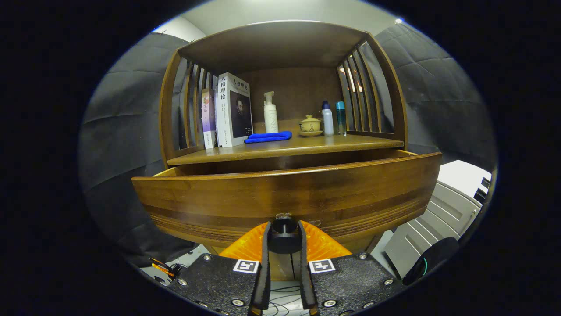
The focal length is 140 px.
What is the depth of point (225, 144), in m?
0.387
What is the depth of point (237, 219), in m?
0.155
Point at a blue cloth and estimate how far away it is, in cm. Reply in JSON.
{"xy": [271, 136], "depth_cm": 43.0}
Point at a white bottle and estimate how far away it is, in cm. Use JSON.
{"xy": [269, 109], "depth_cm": 44.6}
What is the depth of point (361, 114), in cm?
39.6
